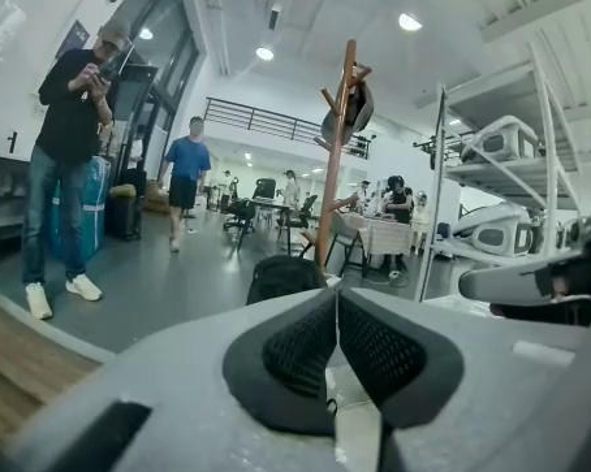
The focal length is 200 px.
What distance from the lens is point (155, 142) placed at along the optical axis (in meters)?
3.805

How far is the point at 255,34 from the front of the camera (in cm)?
340.8

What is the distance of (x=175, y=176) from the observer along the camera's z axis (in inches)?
92.77

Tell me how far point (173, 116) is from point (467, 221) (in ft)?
19.624

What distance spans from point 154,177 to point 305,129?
15.197 feet

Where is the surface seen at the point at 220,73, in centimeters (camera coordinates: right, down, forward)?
(-268.0, -499.4, 490.3)

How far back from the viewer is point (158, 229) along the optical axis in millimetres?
3047

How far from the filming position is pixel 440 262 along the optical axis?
3.574 metres

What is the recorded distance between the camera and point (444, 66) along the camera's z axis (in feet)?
9.354

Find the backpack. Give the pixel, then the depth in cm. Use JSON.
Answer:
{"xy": [283, 277], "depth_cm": 56.7}

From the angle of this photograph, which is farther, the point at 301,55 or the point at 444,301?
the point at 301,55

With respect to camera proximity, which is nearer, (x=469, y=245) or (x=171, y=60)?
(x=469, y=245)

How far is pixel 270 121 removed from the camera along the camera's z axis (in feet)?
18.450

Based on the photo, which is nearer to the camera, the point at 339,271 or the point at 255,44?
the point at 339,271

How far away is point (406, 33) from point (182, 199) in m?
5.561

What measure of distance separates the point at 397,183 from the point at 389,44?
12.880 ft

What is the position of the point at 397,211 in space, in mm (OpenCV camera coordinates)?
(1489, -325, 2601)

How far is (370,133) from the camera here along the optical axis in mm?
6288
